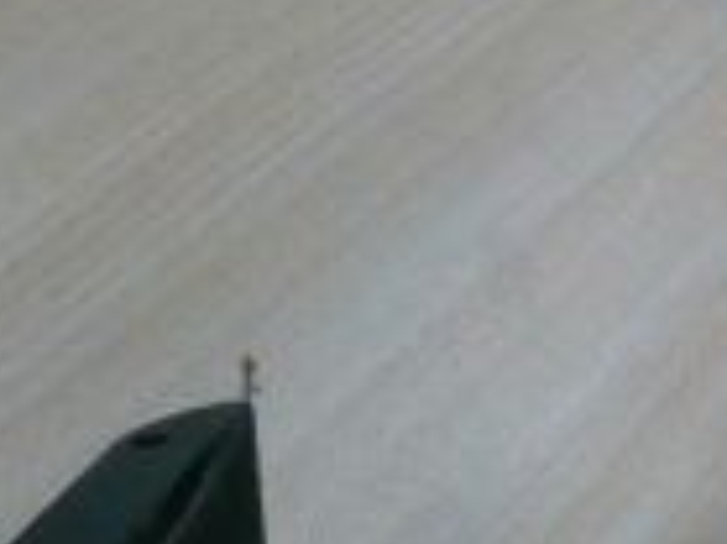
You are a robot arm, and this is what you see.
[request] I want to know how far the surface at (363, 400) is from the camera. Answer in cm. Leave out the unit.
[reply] 13.0
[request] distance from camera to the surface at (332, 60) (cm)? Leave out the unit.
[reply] 15.8
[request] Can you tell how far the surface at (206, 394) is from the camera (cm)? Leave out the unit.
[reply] 13.2
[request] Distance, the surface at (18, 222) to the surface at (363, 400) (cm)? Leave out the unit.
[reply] 4.8
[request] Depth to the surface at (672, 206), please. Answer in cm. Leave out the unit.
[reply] 14.2
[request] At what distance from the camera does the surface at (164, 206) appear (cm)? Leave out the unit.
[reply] 14.6
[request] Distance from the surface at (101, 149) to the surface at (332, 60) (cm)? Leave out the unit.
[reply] 3.2
